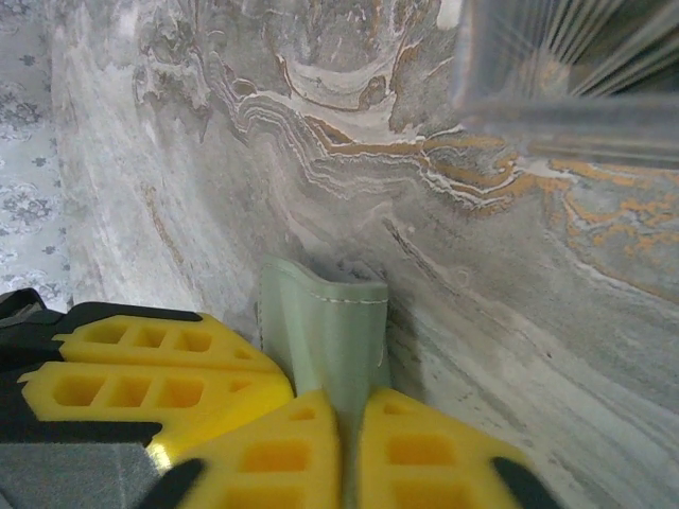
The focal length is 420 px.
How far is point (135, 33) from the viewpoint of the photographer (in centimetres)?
22.7

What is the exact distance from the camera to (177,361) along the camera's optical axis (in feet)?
0.373

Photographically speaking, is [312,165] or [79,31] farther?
[79,31]

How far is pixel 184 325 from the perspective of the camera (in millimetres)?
129

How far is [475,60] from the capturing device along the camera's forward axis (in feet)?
0.267

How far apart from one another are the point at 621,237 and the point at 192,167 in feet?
0.569

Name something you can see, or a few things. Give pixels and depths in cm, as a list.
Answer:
- holder (330, 323): 8.6 cm

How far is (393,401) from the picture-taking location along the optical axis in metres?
0.083

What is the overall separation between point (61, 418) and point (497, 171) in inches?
4.16

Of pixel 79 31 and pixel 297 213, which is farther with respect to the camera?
pixel 79 31

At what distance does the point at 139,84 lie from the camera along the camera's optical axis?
23.2 centimetres

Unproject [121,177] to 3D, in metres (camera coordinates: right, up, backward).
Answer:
(-0.151, 0.053, -0.283)

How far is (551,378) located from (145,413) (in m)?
0.088

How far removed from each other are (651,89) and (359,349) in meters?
0.066

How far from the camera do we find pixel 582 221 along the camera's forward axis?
0.232ft

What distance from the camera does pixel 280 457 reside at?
7.3 cm

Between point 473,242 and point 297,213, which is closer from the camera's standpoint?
point 473,242

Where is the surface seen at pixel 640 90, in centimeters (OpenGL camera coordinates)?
(4.5, 2.5, -6.2)
